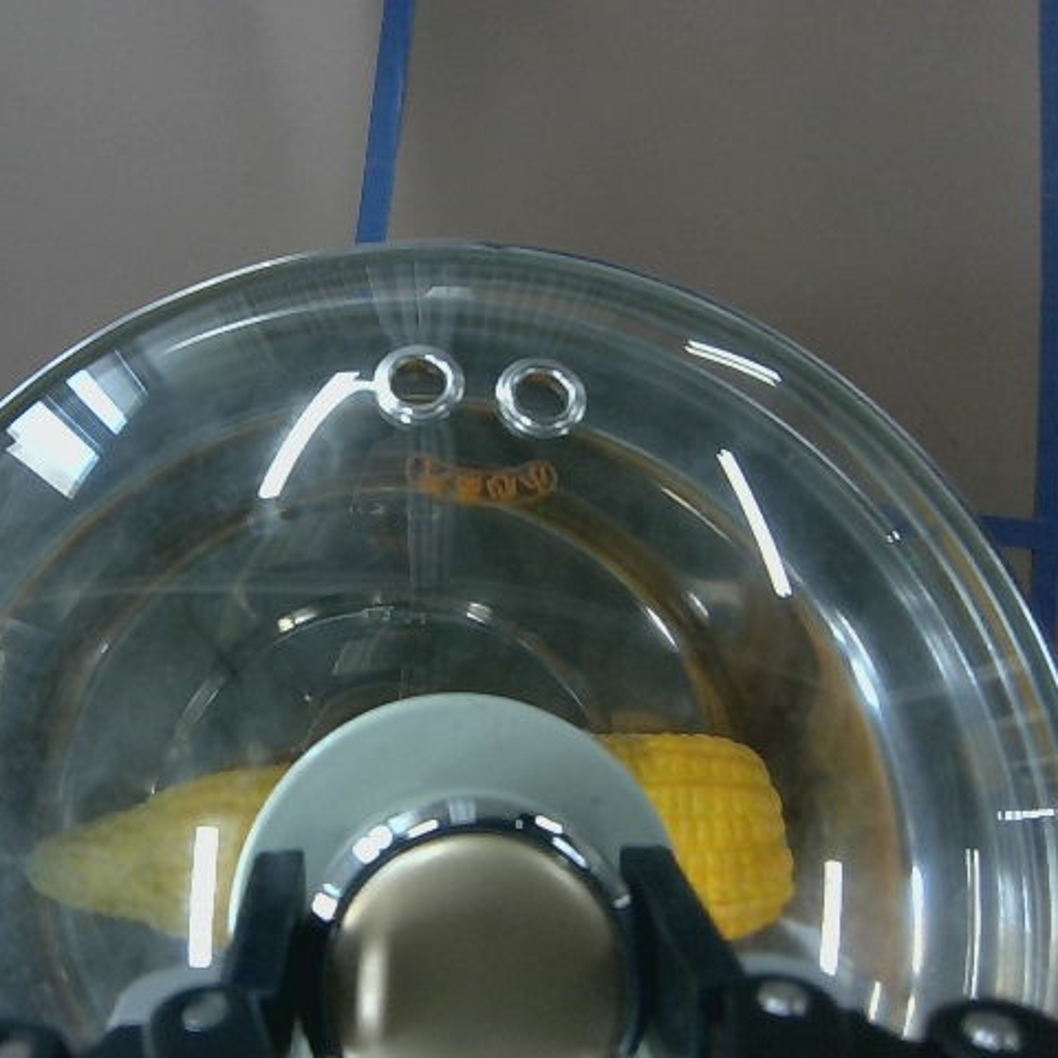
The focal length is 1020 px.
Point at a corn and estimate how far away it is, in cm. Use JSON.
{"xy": [710, 787], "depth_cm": 22.8}
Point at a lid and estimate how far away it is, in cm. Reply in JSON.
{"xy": [331, 486], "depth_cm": 22.7}
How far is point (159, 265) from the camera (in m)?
0.342
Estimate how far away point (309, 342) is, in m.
0.213
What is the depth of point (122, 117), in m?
0.347
